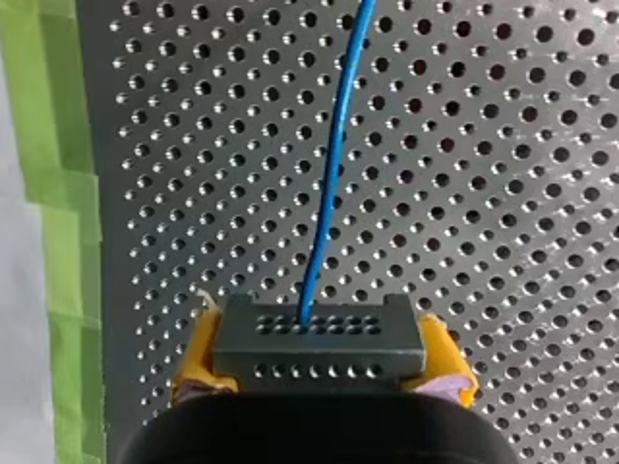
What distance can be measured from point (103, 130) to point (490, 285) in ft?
0.833

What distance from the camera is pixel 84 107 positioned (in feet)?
1.166

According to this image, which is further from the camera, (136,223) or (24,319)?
(24,319)

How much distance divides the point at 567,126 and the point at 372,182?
0.354 feet

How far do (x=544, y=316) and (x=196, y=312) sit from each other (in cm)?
22.4

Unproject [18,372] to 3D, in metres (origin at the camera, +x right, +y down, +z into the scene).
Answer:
(-0.224, 0.108, 0.447)

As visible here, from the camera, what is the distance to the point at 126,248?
0.386 meters

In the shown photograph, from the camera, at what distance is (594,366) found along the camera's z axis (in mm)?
359

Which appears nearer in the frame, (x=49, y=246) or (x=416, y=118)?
(x=416, y=118)

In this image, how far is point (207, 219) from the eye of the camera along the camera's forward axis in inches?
14.65

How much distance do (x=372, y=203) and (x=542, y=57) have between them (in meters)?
0.119

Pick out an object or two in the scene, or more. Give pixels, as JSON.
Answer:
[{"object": "dark grey connector", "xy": [318, 335]}, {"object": "blue cable", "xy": [333, 157]}]

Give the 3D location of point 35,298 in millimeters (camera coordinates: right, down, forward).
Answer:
(-195, 48, 417)

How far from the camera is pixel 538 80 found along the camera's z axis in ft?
1.015

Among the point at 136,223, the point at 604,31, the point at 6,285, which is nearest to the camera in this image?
the point at 604,31

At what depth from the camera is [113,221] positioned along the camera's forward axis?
38.0cm

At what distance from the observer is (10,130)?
37.0 cm

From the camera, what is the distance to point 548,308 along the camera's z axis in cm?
35.1
